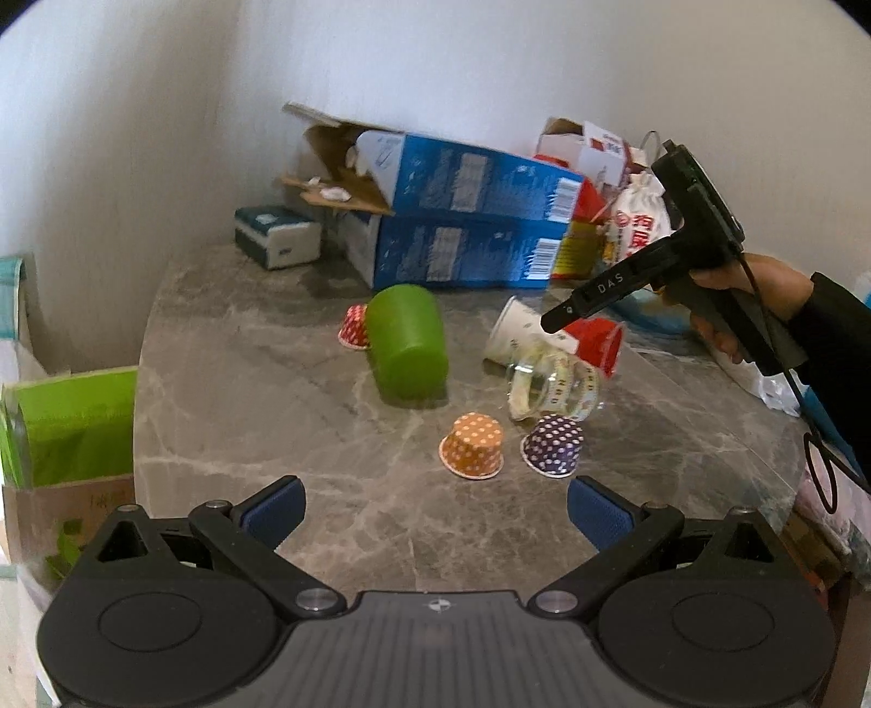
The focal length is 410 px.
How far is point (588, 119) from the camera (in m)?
0.79
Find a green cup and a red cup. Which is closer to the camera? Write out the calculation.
Green cup: at (403, 318), depth ≈ 33.4 cm
Red cup: at (600, 337), depth ≈ 37.8 cm
Compare the depths: 33.4 < 37.8
Answer: green cup
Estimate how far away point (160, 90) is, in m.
0.38
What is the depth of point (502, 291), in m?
0.59
